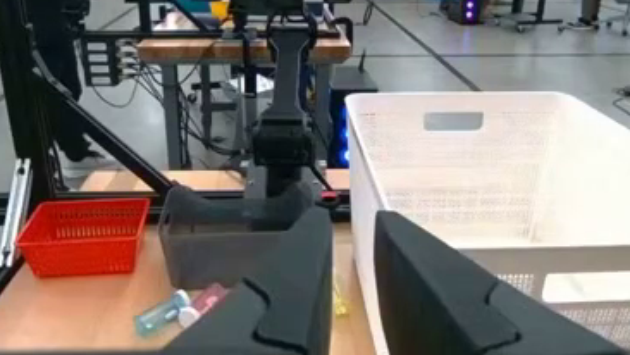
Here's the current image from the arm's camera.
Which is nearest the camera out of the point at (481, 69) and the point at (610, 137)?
The point at (610, 137)

